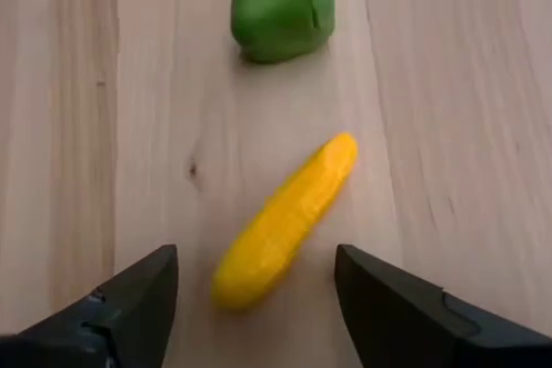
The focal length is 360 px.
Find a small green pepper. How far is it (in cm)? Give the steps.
Position in the image: (281, 28)
Endpoints: (232, 31), (332, 31)
Apparent size = 332 − 232 = 100 px
Physical size ≈ 3.4 cm
Depth = focal length × physical size ÷ apparent size = 360 × 3.4 ÷ 100 = 12.2 cm
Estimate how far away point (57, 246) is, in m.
0.14
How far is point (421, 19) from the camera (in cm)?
12.7
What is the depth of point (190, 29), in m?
0.15
